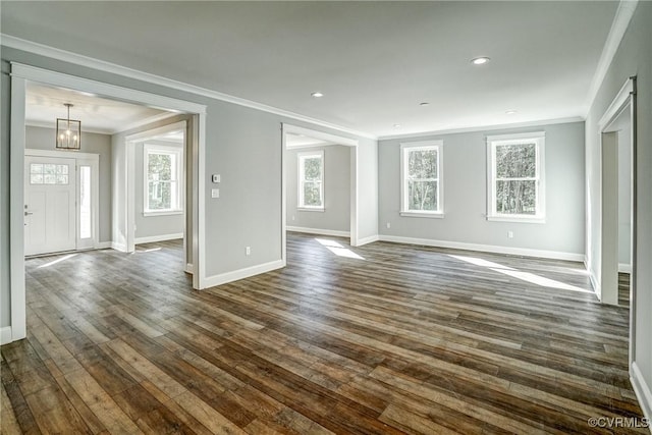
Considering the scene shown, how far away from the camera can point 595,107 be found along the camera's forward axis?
4.32 metres

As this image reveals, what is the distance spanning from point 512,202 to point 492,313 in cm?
399

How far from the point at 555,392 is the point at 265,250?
4094 mm

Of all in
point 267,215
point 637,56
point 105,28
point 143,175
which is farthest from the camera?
point 143,175

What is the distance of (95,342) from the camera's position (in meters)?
2.84

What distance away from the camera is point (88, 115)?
568cm

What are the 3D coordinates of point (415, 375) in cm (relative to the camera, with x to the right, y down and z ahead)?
(64, 113, 232)

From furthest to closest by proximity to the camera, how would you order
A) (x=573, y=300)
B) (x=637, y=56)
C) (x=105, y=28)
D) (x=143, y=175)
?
(x=143, y=175)
(x=573, y=300)
(x=105, y=28)
(x=637, y=56)

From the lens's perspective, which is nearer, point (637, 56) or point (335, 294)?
point (637, 56)

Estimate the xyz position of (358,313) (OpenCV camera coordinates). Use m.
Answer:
(0.35, 1.03, 3.50)

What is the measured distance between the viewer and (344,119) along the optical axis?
6082 millimetres

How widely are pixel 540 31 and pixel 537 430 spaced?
2.92 m

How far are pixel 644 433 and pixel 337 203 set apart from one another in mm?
7885

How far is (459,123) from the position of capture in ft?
21.2

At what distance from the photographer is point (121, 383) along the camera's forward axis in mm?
2230

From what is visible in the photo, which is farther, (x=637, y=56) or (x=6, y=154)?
(x=6, y=154)

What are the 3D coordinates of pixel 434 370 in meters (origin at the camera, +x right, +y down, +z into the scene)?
(0.80, 1.12, 2.38)

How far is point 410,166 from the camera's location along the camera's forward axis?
7930mm

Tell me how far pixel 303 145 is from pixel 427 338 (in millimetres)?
7802

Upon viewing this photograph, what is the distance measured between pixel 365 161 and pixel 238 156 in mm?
3815

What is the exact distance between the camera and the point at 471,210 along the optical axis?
7.04m

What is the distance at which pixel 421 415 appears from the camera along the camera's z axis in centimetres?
190

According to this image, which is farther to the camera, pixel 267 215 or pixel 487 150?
pixel 487 150
